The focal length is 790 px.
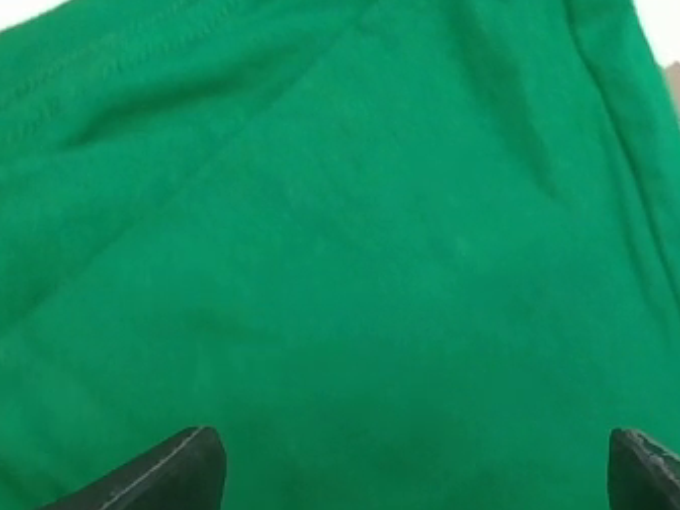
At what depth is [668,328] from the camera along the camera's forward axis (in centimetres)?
20.7

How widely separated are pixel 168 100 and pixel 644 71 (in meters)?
0.128

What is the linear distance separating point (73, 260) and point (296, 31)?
77 mm

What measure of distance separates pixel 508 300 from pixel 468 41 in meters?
0.070

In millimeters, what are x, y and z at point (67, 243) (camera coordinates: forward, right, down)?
(187, -60, -2)

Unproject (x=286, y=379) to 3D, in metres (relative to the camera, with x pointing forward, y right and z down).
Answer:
(0.187, -0.012, 0.029)

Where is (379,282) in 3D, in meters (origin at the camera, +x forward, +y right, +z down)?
(0.196, 0.010, 0.007)

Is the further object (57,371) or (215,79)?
(215,79)

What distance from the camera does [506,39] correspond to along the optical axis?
0.214 m

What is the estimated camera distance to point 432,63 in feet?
0.687

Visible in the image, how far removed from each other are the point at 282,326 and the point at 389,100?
65 millimetres

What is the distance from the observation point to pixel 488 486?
7.40 inches

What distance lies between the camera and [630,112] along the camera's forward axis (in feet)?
0.709

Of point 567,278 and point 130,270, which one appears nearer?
point 130,270

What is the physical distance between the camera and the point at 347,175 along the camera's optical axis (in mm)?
200

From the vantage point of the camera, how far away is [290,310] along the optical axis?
0.625 feet

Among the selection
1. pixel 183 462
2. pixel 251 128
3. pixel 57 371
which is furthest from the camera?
pixel 251 128

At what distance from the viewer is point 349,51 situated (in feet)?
0.675

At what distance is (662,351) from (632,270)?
0.024m

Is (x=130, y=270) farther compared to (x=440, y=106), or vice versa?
(x=440, y=106)

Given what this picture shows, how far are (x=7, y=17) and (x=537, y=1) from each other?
0.436 feet

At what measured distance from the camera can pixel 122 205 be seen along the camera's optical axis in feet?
0.625

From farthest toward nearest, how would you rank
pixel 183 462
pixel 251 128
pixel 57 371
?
pixel 251 128 > pixel 57 371 > pixel 183 462
